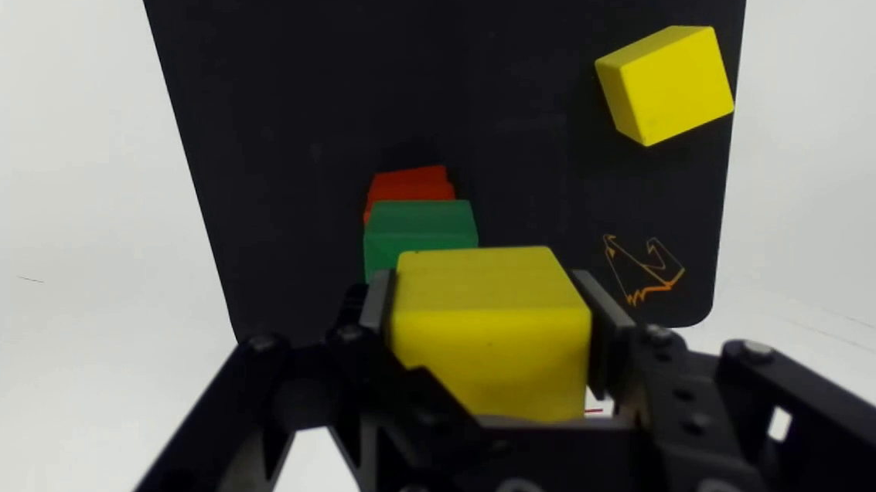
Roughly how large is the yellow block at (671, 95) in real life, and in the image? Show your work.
Real span ≈ 5.8 cm
Endpoints: (648, 37), (686, 131)
Apparent span = √((686 - 648)² + (131 - 37)²) = 101 px
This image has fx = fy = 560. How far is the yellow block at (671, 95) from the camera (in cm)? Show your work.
Depth = focal length · real span / apparent span = 560 · 5.8 / 101 = 32.2 cm
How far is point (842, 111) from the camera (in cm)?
36.3
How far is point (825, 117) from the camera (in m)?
0.365
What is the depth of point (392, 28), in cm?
36.2
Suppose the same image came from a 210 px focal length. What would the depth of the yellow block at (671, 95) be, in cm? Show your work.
Depth = focal length · real span / apparent span = 210 · 5.8 / 101 = 12.1 cm
